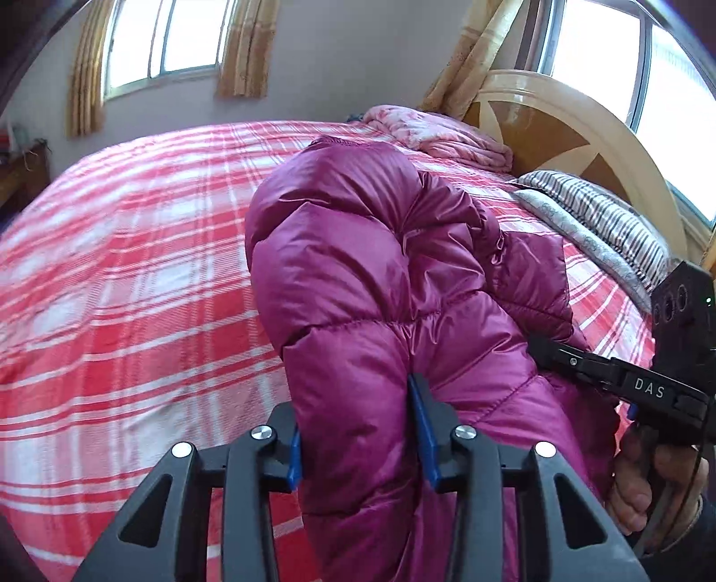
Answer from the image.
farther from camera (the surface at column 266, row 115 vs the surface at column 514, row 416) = surface at column 266, row 115
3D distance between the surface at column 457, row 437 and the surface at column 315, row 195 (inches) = 4.4
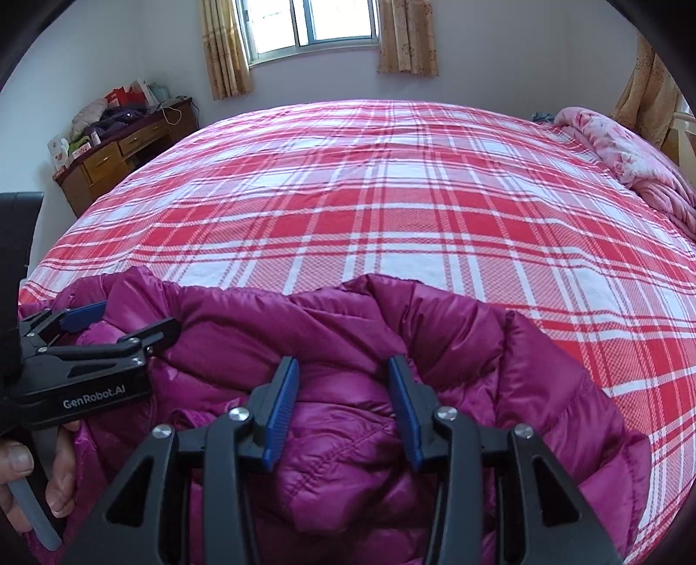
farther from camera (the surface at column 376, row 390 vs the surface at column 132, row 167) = surface at column 132, row 167
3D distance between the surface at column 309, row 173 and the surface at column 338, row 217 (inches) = 4.6
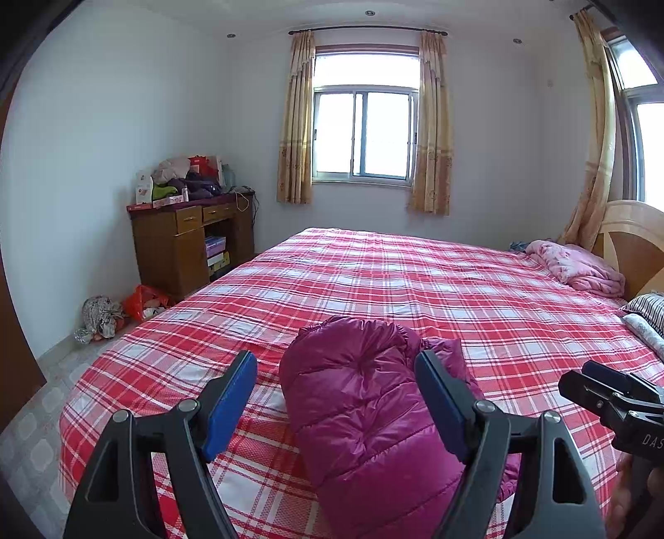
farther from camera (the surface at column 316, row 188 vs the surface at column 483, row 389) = surface at column 316, row 188
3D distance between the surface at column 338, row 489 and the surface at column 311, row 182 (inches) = 92.9
